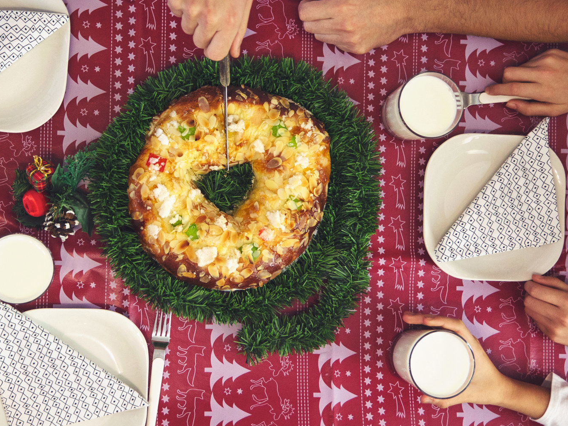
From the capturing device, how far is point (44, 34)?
0.81m

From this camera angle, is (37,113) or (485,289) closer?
(37,113)

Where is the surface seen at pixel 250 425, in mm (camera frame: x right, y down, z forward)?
(-66, 403, 911)

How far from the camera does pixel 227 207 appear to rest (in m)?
0.90

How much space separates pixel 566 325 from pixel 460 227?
0.91ft

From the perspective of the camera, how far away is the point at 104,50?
0.89 meters

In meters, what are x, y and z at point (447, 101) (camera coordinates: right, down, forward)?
(0.30, -0.21, 0.94)

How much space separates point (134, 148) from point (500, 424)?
34.8 inches

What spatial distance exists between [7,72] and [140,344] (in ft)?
1.84

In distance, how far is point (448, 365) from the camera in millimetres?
914

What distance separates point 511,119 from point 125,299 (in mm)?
846

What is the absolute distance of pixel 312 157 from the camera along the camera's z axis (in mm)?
847

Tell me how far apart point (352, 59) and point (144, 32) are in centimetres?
41

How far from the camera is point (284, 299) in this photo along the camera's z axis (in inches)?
35.4

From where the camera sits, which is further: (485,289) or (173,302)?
(485,289)

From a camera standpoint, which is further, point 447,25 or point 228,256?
point 447,25

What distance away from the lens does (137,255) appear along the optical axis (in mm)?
847

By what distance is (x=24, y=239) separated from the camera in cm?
83

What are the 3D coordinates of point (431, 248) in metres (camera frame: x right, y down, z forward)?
(0.28, 0.07, 0.95)

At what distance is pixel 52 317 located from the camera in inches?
33.7

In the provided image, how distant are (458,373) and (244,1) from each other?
29.5 inches
